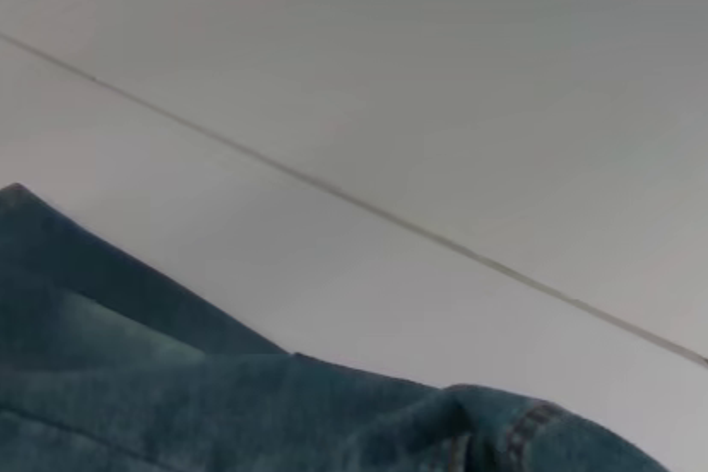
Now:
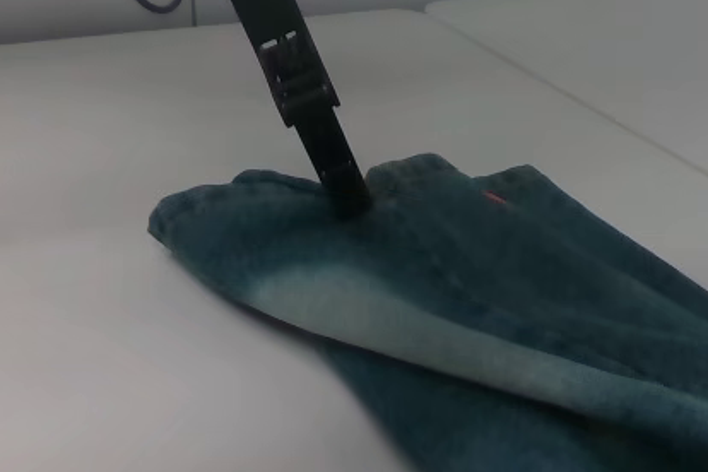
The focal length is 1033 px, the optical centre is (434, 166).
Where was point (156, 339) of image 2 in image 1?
out of view
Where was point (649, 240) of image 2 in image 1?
[153, 241]
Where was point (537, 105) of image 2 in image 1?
[46, 95]
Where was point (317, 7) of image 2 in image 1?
out of view
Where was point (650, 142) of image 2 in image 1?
[168, 115]
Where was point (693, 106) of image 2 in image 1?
[219, 59]
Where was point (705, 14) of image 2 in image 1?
out of view
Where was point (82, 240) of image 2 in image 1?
out of view
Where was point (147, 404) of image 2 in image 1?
out of view
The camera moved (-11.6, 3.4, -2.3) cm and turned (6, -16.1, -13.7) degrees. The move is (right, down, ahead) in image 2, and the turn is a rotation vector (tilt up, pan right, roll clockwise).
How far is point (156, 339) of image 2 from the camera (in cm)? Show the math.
Match in image 1: out of view, so can't triangulate
Estimated depth ≈ 44.4 cm
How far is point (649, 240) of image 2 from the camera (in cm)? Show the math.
Match in image 1: (153, 241)
Lens distortion: small
Without the rotation = (153, 241) rotated by (-6, 16.1, 13.7) degrees = (424, 313)
Shift in x = 424 - 649 = -225 px
Pixels from centre = 424 - 434 = -10 px
Depth = (focal length * move right - pixels from centre * move ahead) / shift = (1033 * (-11.6) - (-10) * (-2.3)) / (-225) = (-11982.8 - 23) / (-225) = -12005.8 / (-225) = 53.4 cm
